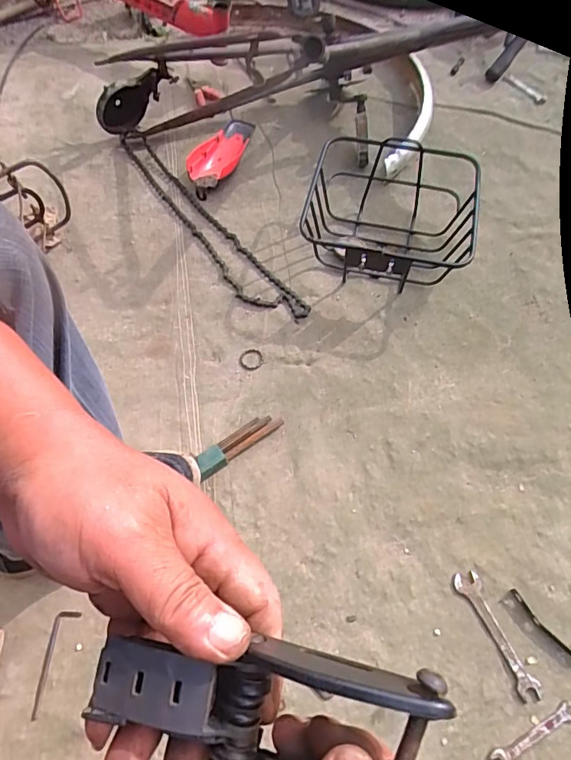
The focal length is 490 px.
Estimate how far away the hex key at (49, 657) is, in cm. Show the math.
Edge pixels: (79, 611), (31, 721)
Actual span across the line of sight ≈ 14.5 cm
Span in pixels = √((79 − 31)² + (721 − 611)²) = 120 px
Distance = focal length × actual span ÷ span in pixels = 490 × 14.5 ÷ 120 = 59.2 cm
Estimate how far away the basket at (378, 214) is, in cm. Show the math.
Edge pixels: (299, 216), (479, 216)
Actual span across the line of sight ≈ 29.7 cm
Span in pixels = 479 − 299 = 180 px
Distance = focal length × actual span ÷ span in pixels = 490 × 29.7 ÷ 180 = 80.8 cm
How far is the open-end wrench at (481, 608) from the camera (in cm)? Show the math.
Edge pixels: (460, 572), (535, 701)
Actual span across the line of sight ≈ 18.5 cm
Span in pixels = √((535 − 460)² + (701 − 572)²) = 149 px
Distance = focal length × actual span ÷ span in pixels = 490 × 18.5 ÷ 149 = 60.8 cm
